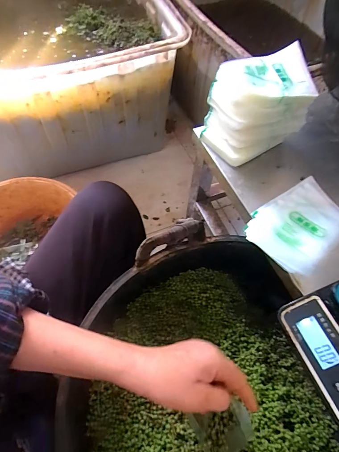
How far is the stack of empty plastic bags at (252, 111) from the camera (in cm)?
52.8
